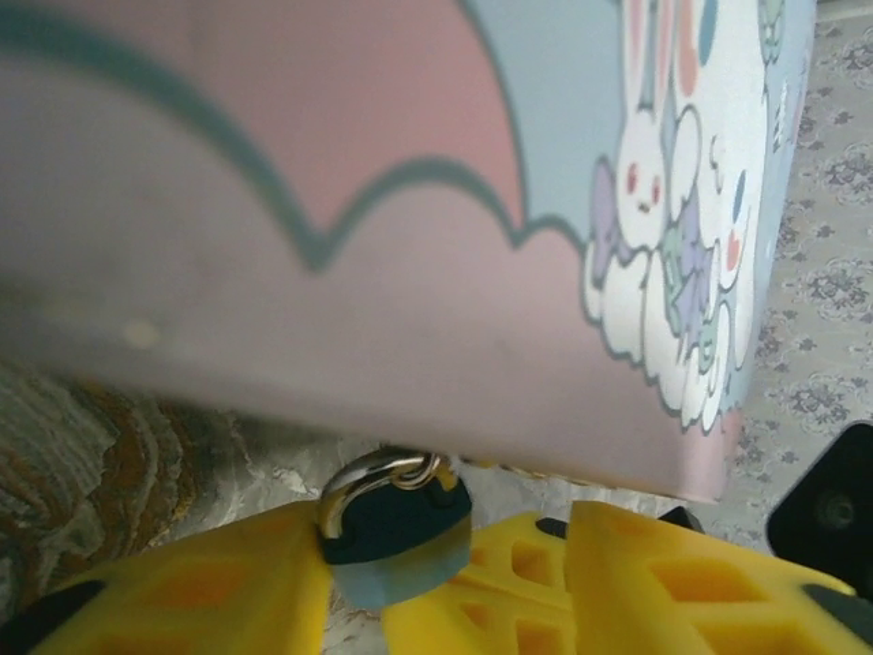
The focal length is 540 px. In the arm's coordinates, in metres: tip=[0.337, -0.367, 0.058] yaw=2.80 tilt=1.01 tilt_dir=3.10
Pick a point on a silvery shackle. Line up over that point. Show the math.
Silvery shackle: pixel (364, 482)
Going straight down, the gripper lands at: (433, 523)
Gap right in the picture: about -0.012 m
Gap up in the picture: about 0.012 m
Picture right, in the arm's axes = (cos(yaw), sin(yaw)) = (cos(2.80), sin(2.80)) = (-0.942, 0.335)
Picture up, in the arm's axes = (-sin(yaw), cos(yaw)) = (-0.335, -0.942)
Move = gap right * picture right + gap up * picture up = -0.012 * (-0.942, 0.335) + 0.012 * (-0.335, -0.942) = (0.007, -0.015) m
Goal = tip + move = (0.337, -0.367) + (0.007, -0.015) = (0.344, -0.382) m
Length of the move = sqrt(0.007^2 + (-0.015)^2) = 0.017 m
Lined up to begin with (within 0.02 m)? 0.017 < 0.02, so yes
